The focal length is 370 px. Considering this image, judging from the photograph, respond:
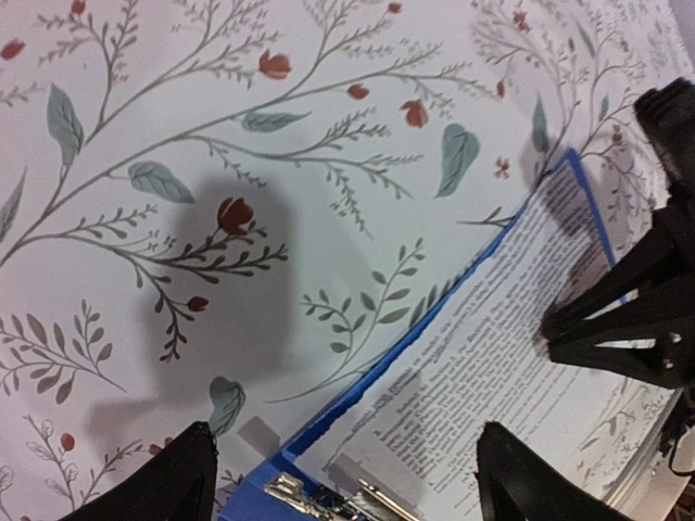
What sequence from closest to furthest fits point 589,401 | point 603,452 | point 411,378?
point 411,378
point 589,401
point 603,452

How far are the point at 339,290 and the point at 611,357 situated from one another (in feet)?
0.463

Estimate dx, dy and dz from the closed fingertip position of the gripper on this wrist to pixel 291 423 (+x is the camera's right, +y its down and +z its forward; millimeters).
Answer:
(-20, 10, 34)

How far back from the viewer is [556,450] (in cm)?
18.7

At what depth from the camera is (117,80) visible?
0.095 m

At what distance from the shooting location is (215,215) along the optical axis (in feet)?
0.366

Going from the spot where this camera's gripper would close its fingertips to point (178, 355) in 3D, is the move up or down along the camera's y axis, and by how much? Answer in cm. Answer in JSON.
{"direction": "up", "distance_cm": 2.0}

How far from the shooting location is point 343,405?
13.3 cm

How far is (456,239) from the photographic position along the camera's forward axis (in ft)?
0.478

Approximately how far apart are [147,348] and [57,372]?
1.41 inches

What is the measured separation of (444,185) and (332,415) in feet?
0.325

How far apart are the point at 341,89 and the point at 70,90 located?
0.309ft

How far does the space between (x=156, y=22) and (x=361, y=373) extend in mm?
147

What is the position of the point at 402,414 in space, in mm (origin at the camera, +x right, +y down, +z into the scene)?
(23, 65, 140)

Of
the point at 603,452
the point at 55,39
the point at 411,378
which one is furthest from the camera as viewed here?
the point at 603,452

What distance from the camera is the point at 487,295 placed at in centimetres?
15.3

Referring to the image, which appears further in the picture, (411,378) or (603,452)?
(603,452)

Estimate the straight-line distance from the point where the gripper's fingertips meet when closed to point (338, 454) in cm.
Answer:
4.7

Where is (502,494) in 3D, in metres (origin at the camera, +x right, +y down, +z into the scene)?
(0.041, 0.062, 0.076)

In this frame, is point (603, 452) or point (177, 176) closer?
point (177, 176)

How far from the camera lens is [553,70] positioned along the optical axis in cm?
16.4

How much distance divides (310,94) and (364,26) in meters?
0.038

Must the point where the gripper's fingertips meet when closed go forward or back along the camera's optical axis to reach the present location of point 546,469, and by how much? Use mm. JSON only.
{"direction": "back", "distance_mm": 29}

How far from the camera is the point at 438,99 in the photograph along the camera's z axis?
5.41 inches

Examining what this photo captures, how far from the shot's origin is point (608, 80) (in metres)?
0.187

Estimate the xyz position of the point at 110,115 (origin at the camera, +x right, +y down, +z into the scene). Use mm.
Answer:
(-74, -44, 95)

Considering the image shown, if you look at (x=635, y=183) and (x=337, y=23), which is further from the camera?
(x=635, y=183)
